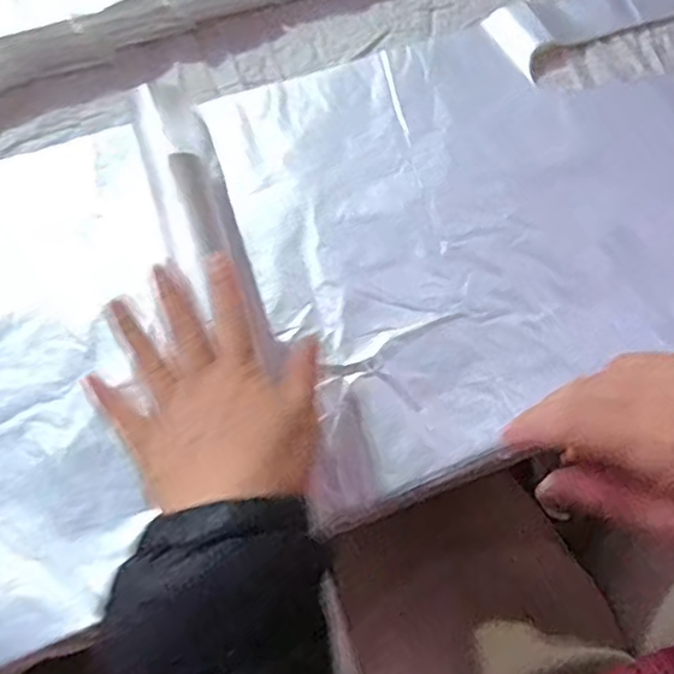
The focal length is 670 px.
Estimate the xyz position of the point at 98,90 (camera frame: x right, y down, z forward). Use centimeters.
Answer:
(-17.4, -18.7, 51.5)

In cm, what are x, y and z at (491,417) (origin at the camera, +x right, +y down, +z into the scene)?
(9.9, 4.8, 42.0)

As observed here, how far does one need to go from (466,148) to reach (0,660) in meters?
0.405

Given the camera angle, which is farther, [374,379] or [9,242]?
[9,242]

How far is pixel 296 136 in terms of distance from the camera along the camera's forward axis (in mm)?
484

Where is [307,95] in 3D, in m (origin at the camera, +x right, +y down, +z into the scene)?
(-0.020, -0.182, 0.492)

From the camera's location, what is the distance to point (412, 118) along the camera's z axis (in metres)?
0.479

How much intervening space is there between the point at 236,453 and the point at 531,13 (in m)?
0.393

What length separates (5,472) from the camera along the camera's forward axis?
1.459ft

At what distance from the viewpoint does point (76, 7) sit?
1.599 ft

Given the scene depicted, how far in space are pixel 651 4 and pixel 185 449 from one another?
0.474 metres

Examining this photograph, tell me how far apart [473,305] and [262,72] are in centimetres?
24.1

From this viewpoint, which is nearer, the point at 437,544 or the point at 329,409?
the point at 329,409

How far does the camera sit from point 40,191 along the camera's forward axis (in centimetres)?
48.6

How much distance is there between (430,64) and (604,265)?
0.673 ft

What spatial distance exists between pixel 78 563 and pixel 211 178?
240 mm

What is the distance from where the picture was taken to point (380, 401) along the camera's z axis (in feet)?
1.417

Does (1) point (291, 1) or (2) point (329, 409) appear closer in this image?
(2) point (329, 409)

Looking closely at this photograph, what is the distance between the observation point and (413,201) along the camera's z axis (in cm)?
46.1

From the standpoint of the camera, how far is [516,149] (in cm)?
46.2

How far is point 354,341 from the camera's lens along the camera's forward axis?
0.443 m
